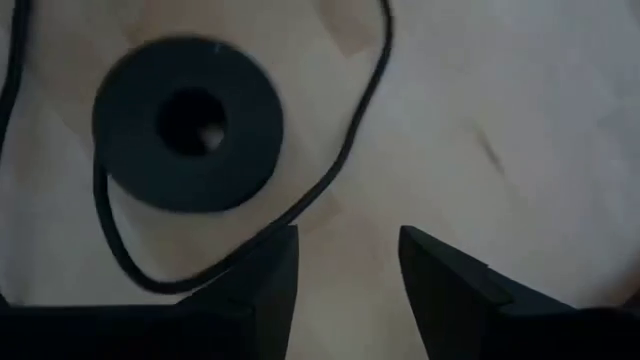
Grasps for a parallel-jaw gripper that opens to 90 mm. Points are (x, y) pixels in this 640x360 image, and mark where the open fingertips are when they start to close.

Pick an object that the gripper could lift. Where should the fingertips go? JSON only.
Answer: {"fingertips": [[126, 207], [273, 69]]}

